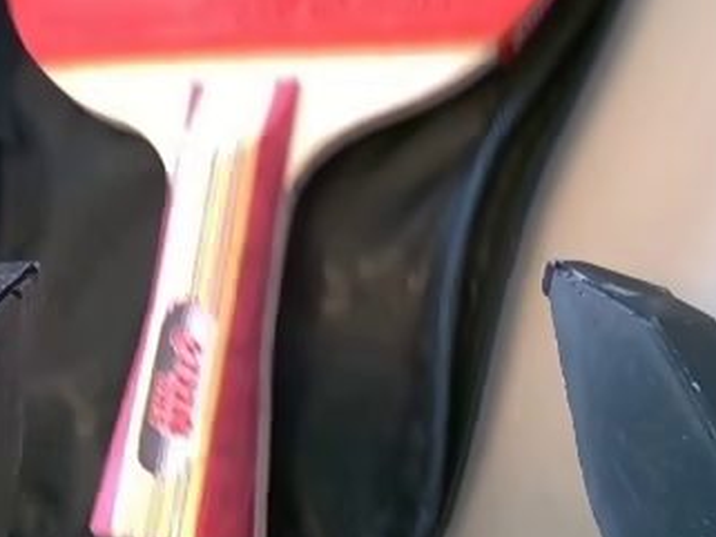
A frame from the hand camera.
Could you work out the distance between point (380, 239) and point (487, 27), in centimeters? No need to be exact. As the crow flies, point (380, 239) to point (487, 27) is 5 cm.
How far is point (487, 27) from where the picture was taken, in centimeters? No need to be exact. From the viewpoint of this photo, point (487, 27) is 19 cm away.
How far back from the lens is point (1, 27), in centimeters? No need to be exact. Along the camera's viewing axis, point (1, 27) is 22 cm out.
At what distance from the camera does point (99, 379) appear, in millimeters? From the viewpoint of this photo, point (99, 379) is 186 mm away.
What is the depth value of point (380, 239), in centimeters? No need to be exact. Point (380, 239) sits 18 cm from the camera.
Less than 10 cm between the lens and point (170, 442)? No.
